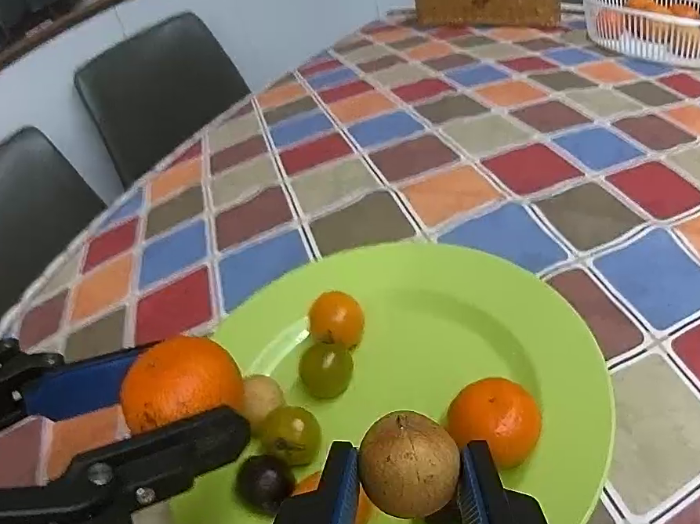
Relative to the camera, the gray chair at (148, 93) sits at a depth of 0.835 m.
